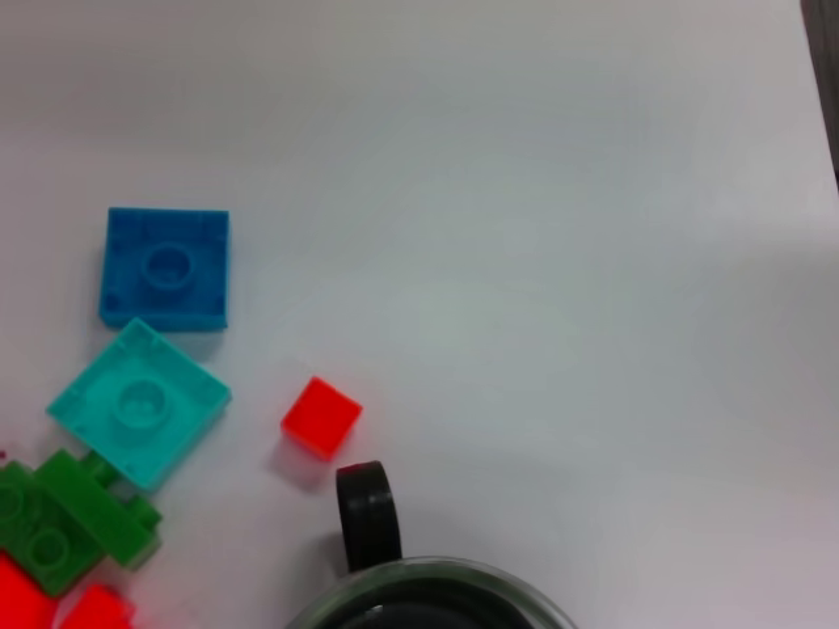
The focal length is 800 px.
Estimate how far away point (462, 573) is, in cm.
17.2
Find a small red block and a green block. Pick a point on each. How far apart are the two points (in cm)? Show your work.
Small red block: pixel (321, 416), depth: about 20.6 cm
Green block: pixel (121, 527), depth: about 18.6 cm
Offset across the image: about 5.0 cm
Depth offset = 20.6 - 18.6 = 2.0 cm
Total distance = sqrt(offset across the image^2 + depth offset^2) = sqrt(5.0^2 + 2.0^2) = 5.4 cm
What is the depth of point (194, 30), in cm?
25.2
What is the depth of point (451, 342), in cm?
22.8
